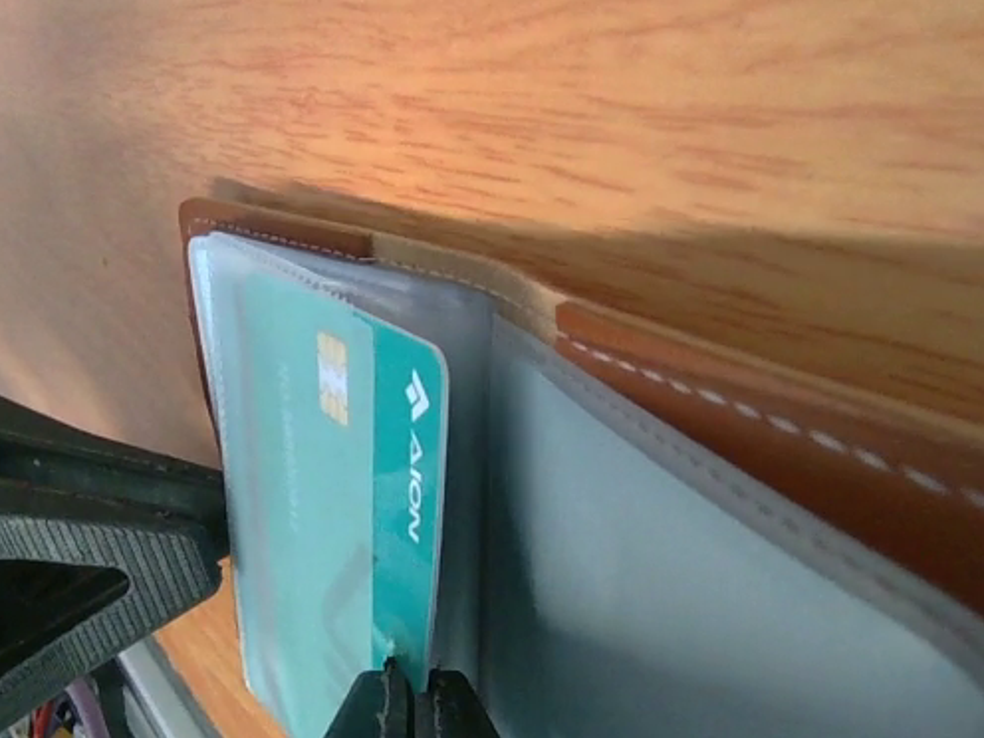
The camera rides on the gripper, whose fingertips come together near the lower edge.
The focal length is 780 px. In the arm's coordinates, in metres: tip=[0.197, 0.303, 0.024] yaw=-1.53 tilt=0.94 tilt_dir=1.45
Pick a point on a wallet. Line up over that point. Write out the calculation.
Wallet: pixel (740, 614)
Spot straight below the gripper: (412, 711)
Error right in the picture ≈ 0.034 m
Error up in the picture ≈ 0.027 m
Picture right, in the arm's axes = (cos(yaw), sin(yaw)) = (cos(-1.53), sin(-1.53)) = (0.041, -0.999)
Picture up, in the arm's axes = (-sin(yaw), cos(yaw)) = (0.999, 0.041)
Move = error right × picture right + error up × picture up = 0.034 × (0.041, -0.999) + 0.027 × (0.999, 0.041) = (0.028, -0.033) m
Goal = tip + move = (0.197, 0.303) + (0.028, -0.033) = (0.225, 0.270) m
Length of the move = √(0.028² + (-0.033)²) = 0.043 m
Lined up before moving (within 0.02 m)? 0.043 ≥ 0.02, so no
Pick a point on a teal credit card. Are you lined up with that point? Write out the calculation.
Teal credit card: pixel (330, 399)
Spot straight below the gripper: (412, 711)
Error right in the picture ≈ -0.019 m
Error up in the picture ≈ 0.035 m
Picture right, in the arm's axes = (cos(yaw), sin(yaw)) = (cos(-1.53), sin(-1.53)) = (0.041, -0.999)
Picture up, in the arm's axes = (-sin(yaw), cos(yaw)) = (0.999, 0.041)
Move = error right × picture right + error up × picture up = -0.019 × (0.041, -0.999) + 0.035 × (0.999, 0.041) = (0.034, 0.020) m
Goal = tip + move = (0.197, 0.303) + (0.034, 0.020) = (0.231, 0.323) m
Length of the move = √(0.034² + 0.020²) = 0.039 m
Lined up (within 0.02 m)? 0.039 ≥ 0.02, so no
